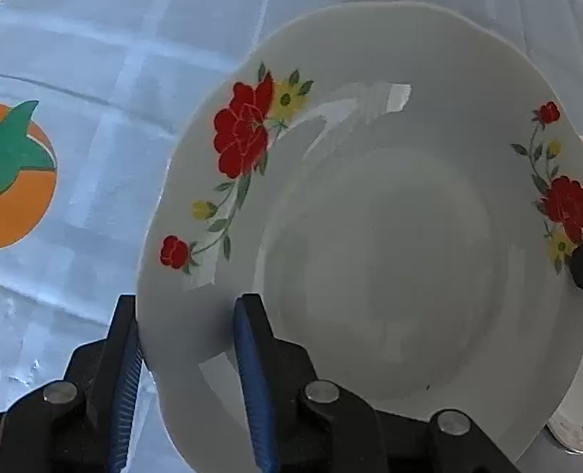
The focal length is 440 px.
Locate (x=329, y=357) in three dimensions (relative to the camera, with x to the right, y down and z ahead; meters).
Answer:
(0.014, 0.040, 0.145)

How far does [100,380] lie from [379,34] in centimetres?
12.2

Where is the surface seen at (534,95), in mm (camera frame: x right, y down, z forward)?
(93, -47, 140)

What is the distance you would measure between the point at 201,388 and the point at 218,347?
13mm

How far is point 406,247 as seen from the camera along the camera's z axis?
153 mm

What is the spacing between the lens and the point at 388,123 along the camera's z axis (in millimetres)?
144

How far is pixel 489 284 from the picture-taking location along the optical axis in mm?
163

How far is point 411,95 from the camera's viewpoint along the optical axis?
0.140 meters

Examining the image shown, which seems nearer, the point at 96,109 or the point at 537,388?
the point at 537,388

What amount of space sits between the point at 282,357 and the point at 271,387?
11 millimetres

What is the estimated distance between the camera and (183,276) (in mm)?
113

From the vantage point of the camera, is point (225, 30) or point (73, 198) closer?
point (73, 198)

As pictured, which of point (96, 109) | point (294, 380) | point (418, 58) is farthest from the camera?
point (96, 109)

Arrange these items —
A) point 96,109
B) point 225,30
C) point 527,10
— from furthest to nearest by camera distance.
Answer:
point 527,10 → point 225,30 → point 96,109

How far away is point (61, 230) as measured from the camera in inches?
6.94

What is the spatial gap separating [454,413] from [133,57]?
204 mm

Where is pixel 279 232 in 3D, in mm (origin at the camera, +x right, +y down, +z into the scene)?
(-4, -1, 139)

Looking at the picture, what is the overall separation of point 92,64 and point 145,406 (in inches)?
6.57

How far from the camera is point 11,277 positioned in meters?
0.167

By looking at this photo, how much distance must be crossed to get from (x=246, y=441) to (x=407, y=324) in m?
0.070

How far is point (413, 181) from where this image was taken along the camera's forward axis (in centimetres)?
15.2

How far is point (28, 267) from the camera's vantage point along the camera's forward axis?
0.170 meters

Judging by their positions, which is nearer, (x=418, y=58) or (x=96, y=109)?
(x=418, y=58)
